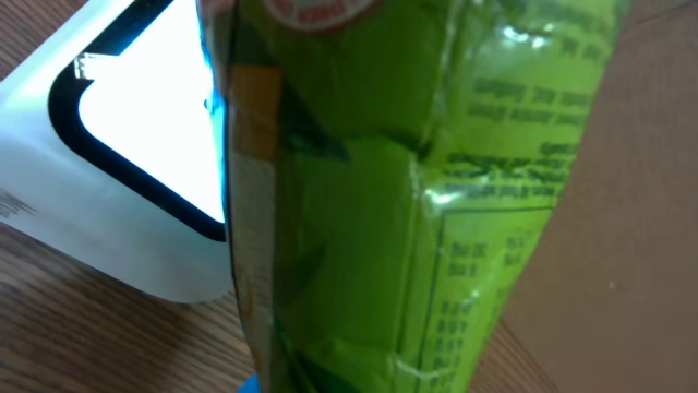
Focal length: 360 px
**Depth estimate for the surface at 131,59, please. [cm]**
10.0 cm

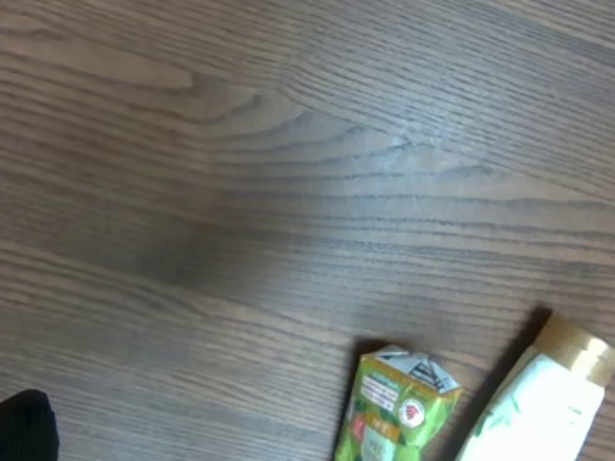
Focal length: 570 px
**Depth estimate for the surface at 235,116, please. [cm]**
33.6 cm

